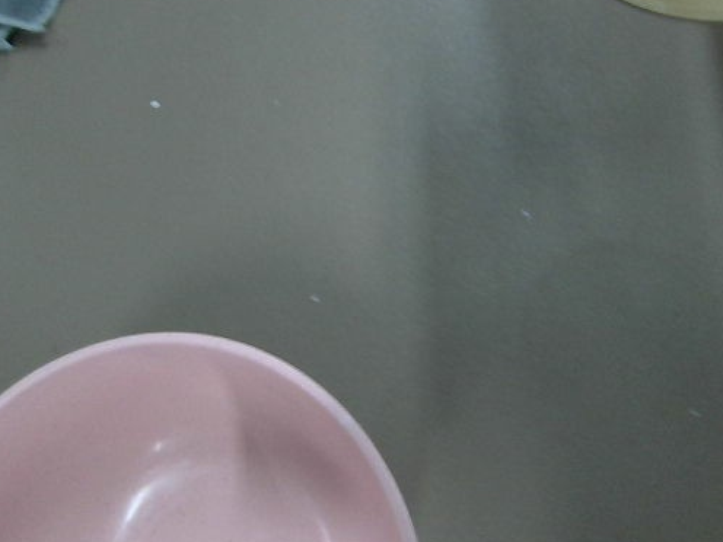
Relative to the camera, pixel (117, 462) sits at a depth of 0.215 metres.
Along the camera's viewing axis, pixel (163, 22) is 0.338 metres out.
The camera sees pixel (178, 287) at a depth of 0.292 metres.
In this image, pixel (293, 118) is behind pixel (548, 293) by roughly 0.047 metres.
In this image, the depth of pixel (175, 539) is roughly 0.219 metres.
